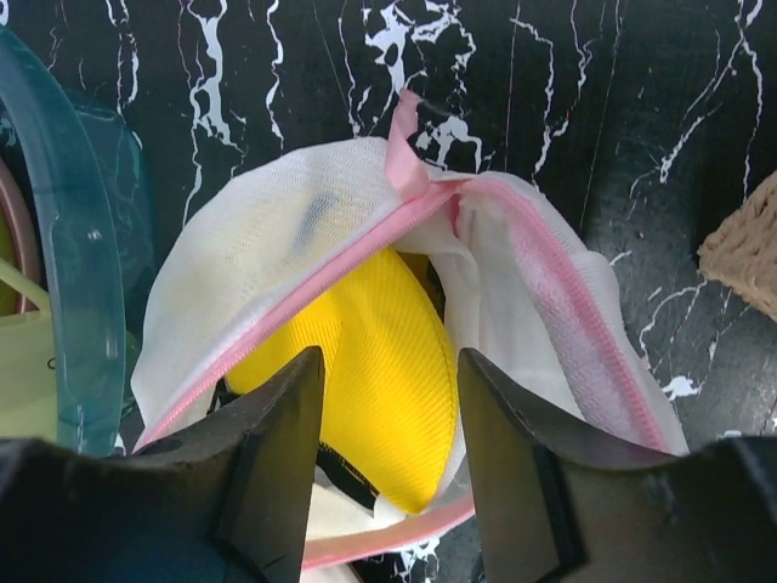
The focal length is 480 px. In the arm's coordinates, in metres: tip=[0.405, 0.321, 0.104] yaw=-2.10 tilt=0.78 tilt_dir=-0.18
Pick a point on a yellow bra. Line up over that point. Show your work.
Yellow bra: at (390, 385)
Going straight down, the gripper lands at: (418, 335)
Gap right in the image ≈ -0.012 m
Gap up in the image ≈ -0.022 m
Image right, in the arm's axes = (cos(yaw), sin(yaw)) = (cos(-2.10), sin(-2.10)) = (-0.505, -0.863)
Image up, in the arm's axes = (-sin(yaw), cos(yaw)) = (0.863, -0.505)
Move = gap right * image right + gap up * image up = -0.012 * (-0.505, -0.863) + (-0.022) * (0.863, -0.505) = (-0.013, 0.021) m
New position = tip + move = (0.405, 0.321) + (-0.013, 0.021) = (0.392, 0.342) m
Length of the move = sqrt((-0.013)^2 + 0.021^2) = 0.025 m
Lined up to begin with (within 0.02 m)? 0.025 >= 0.02, so no
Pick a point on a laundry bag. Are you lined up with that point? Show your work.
Laundry bag: at (304, 243)
Going straight down, the gripper lands at: (418, 335)
Gap right in the image ≈ -0.026 m
Gap up in the image ≈ 0.036 m
Image right, in the arm's axes = (cos(yaw), sin(yaw)) = (cos(-2.10), sin(-2.10)) = (-0.505, -0.863)
Image up, in the arm's axes = (-sin(yaw), cos(yaw)) = (0.863, -0.505)
Move = gap right * image right + gap up * image up = -0.026 * (-0.505, -0.863) + 0.036 * (0.863, -0.505) = (0.044, 0.004) m
New position = tip + move = (0.405, 0.321) + (0.044, 0.004) = (0.449, 0.325) m
Length of the move = sqrt(0.044^2 + 0.004^2) = 0.044 m
Lined up (within 0.02 m)? 0.044 >= 0.02, so no
